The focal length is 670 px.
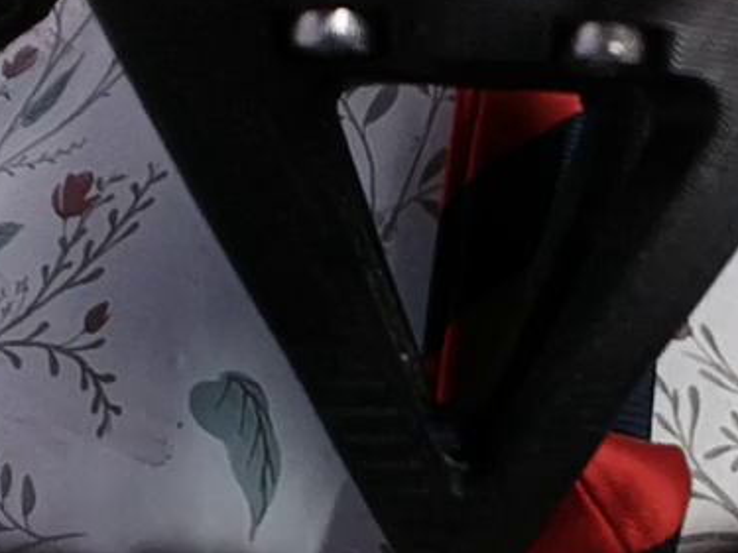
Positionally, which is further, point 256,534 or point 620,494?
point 256,534

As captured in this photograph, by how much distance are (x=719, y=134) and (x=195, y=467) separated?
0.095m

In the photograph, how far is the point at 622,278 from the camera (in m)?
0.059

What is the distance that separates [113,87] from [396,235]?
0.079 metres

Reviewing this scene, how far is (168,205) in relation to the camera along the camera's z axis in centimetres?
13.1

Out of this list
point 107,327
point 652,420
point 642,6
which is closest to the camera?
point 642,6

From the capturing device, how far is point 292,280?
6.1 centimetres

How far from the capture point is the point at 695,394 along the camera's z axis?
10.3cm

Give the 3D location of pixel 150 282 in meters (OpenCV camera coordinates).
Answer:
(-0.042, 0.001, 0.125)

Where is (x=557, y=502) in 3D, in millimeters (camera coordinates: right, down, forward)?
(22, 27, 74)

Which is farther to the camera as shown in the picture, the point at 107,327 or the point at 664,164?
the point at 107,327

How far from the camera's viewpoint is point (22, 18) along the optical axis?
0.078m

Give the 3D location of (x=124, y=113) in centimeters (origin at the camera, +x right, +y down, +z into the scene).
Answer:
(-5.5, -3.7, 14.3)

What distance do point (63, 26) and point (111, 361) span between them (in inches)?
3.84

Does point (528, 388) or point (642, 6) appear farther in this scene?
point (528, 388)

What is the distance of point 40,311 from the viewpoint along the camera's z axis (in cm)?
12.6

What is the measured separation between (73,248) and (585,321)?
107mm

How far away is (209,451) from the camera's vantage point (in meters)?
0.110

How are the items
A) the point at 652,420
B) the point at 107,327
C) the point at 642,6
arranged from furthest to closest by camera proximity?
the point at 107,327
the point at 652,420
the point at 642,6

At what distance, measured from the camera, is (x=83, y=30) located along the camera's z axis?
0.157m

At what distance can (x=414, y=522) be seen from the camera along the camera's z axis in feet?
0.250

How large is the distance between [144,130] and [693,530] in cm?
13.3

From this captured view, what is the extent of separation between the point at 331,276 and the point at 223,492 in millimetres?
62
